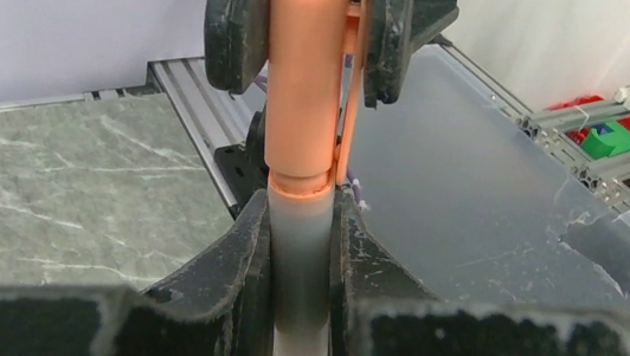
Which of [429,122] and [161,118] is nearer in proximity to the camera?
[161,118]

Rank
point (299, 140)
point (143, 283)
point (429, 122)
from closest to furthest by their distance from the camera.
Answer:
point (299, 140), point (143, 283), point (429, 122)

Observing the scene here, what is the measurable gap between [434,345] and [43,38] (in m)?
0.675

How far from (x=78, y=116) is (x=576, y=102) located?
81.53 inches

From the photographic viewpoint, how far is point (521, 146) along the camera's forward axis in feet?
2.508

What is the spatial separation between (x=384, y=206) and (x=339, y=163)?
49.6 centimetres

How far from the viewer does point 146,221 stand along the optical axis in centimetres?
50.9

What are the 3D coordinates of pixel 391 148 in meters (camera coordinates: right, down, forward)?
(0.103, -0.041, 0.685)

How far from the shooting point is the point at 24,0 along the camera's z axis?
0.557 metres

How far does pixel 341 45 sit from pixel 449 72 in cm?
84.3

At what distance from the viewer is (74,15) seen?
59.5 cm

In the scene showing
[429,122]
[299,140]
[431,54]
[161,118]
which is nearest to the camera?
[299,140]

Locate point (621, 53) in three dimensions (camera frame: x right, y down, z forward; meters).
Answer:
(1.269, -0.515, 2.035)

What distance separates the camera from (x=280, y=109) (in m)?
0.095

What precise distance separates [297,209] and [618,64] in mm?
2417

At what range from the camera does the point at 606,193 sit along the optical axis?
72.6 centimetres

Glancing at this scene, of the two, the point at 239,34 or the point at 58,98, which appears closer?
the point at 239,34

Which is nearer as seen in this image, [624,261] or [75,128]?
[75,128]

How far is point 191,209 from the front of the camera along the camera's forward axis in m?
0.531

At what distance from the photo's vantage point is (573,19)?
1.633m

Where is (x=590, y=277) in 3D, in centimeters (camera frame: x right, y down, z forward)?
(32.3, 11.6, 59.6)

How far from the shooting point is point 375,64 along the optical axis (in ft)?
0.249

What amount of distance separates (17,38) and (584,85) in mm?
2082
